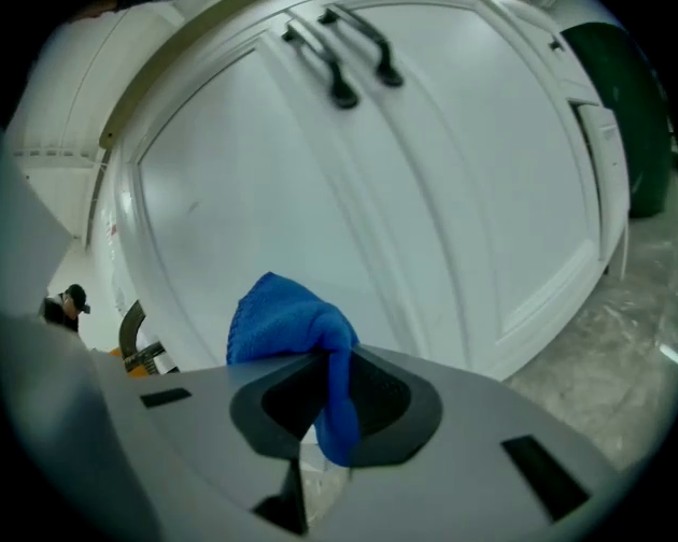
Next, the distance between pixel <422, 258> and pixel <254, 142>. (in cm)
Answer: I get 14.9 centimeters.
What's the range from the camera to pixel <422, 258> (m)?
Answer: Roughly 0.104 meters from the viewpoint.
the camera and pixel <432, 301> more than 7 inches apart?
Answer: No.
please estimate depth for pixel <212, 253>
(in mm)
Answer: It's roughly 116 millimeters from the lens.
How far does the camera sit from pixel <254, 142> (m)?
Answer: About 0.092 meters.
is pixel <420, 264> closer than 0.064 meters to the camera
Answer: No.
